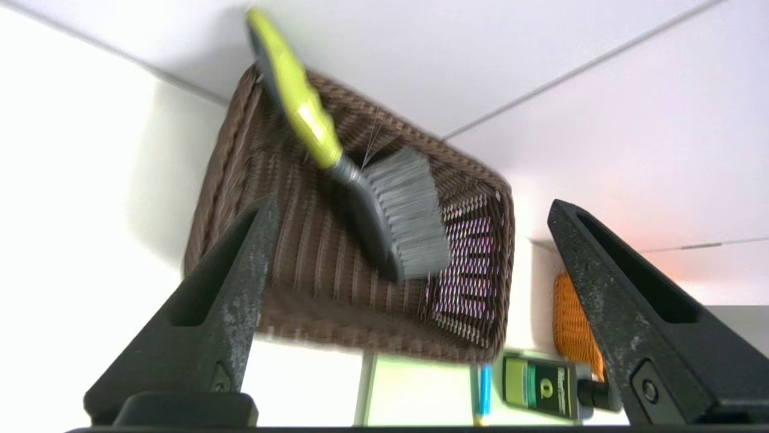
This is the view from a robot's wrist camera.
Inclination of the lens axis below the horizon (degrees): 53
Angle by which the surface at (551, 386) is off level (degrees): 88
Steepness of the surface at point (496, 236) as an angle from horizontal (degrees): 78
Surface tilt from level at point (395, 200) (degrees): 31
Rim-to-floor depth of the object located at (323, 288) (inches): 4
